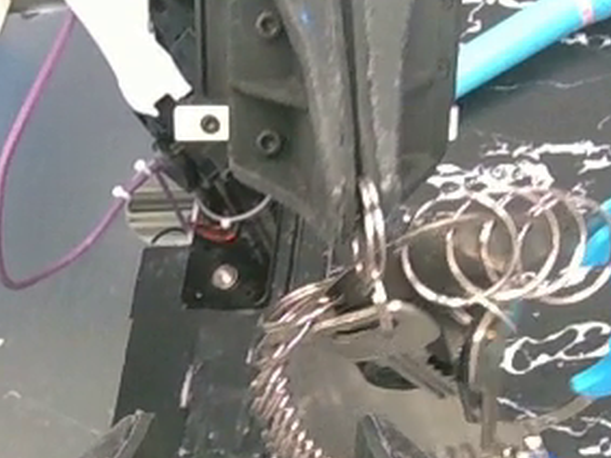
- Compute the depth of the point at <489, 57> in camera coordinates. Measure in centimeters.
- 66.7cm.
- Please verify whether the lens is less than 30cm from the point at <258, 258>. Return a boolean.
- False
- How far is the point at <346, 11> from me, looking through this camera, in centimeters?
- 19.2cm.
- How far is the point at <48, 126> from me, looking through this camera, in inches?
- 31.2in.
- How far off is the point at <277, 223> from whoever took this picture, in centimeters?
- 66.5cm.
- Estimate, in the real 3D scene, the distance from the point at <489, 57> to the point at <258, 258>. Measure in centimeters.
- 23.3cm.
